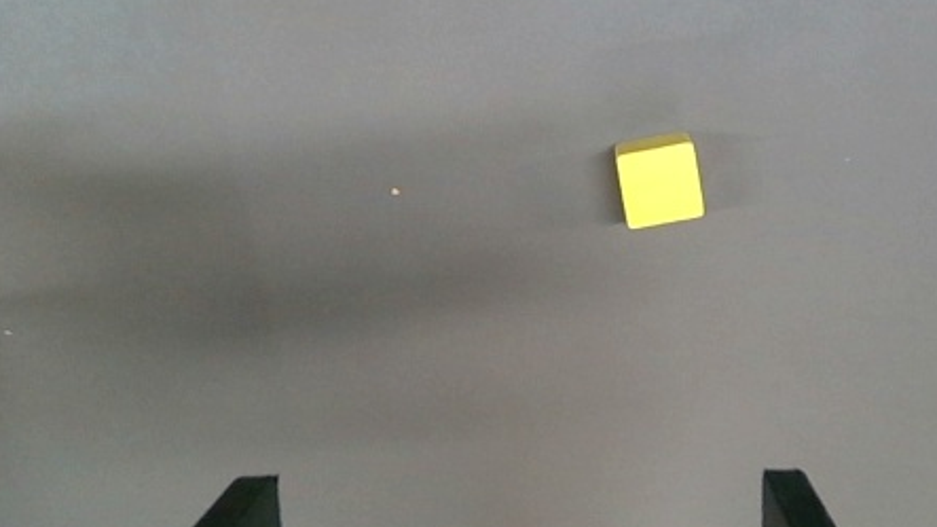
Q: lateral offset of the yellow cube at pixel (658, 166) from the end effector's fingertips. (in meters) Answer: 0.068 to the right
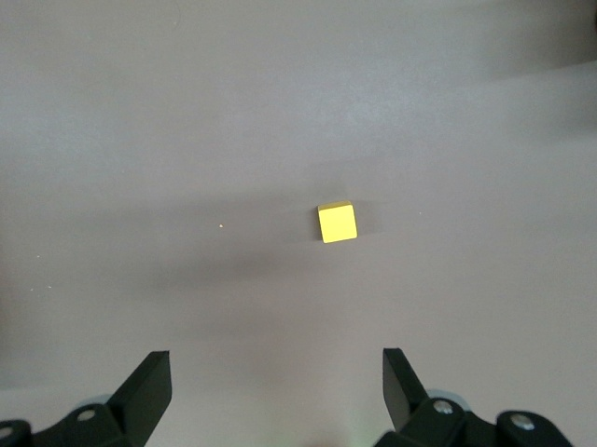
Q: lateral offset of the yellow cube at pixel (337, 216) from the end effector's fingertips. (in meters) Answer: 0.068 to the right
